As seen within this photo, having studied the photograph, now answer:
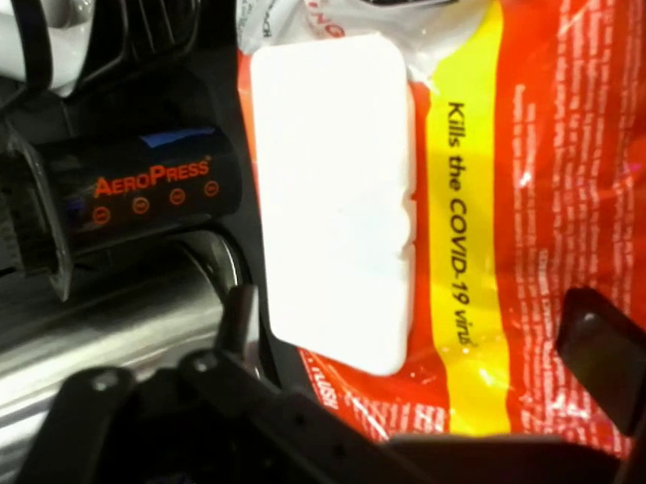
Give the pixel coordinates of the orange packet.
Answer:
(554, 201)

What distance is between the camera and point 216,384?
10.6 centimetres

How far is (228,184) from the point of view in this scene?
349 millimetres

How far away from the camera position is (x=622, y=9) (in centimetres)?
13.7

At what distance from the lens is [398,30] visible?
15.4cm

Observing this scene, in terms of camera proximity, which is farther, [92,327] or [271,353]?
[271,353]

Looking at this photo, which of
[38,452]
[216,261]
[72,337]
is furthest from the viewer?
[216,261]

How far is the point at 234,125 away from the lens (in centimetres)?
34.5

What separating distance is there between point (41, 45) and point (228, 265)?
0.659 ft

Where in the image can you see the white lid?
(337, 201)

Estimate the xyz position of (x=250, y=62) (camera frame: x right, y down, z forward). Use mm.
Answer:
(-26, -65, 200)

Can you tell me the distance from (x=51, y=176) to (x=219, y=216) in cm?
11.7

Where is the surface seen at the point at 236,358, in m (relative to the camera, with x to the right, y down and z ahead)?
(-0.019, 0.026, 0.121)

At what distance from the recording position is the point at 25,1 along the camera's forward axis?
0.638ft

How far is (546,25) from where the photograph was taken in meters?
0.138

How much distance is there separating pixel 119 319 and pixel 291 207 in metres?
0.205

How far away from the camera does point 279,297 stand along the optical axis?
22.8 centimetres

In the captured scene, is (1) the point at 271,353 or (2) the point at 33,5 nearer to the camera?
(2) the point at 33,5

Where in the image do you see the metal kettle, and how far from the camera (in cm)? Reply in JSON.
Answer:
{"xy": [51, 373], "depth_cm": 33.3}

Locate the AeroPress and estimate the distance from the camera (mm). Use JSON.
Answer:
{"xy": [149, 164], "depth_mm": 320}

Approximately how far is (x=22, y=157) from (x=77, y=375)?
227mm
